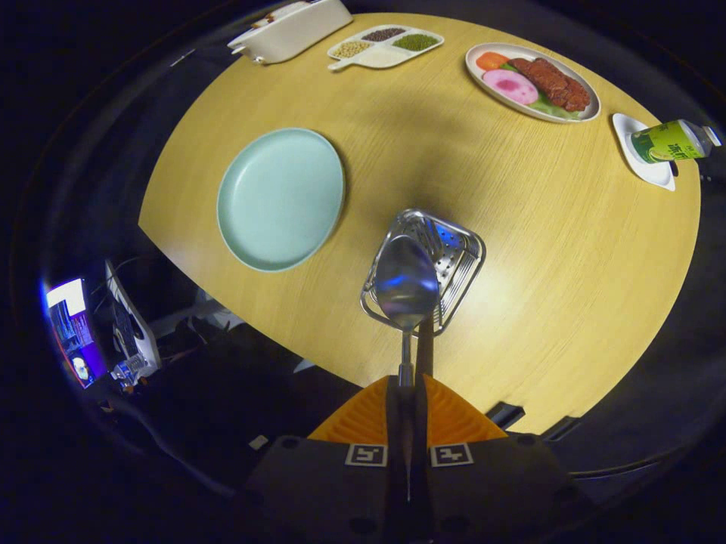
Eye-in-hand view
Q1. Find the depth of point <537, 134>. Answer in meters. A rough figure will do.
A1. 0.20 m

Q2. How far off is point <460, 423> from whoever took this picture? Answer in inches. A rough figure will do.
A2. 3 in

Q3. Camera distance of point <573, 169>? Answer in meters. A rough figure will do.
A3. 0.19 m

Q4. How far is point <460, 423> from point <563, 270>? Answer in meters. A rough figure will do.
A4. 0.25 m

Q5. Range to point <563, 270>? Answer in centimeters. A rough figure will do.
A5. 22 cm

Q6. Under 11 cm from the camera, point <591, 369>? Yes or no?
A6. no

